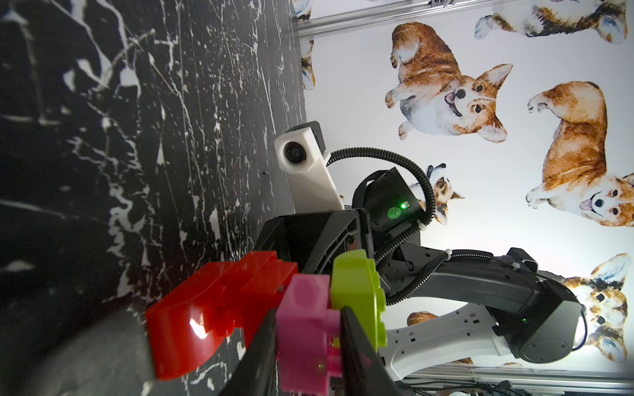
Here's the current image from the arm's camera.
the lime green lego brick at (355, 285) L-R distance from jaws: 0.019 m to the right
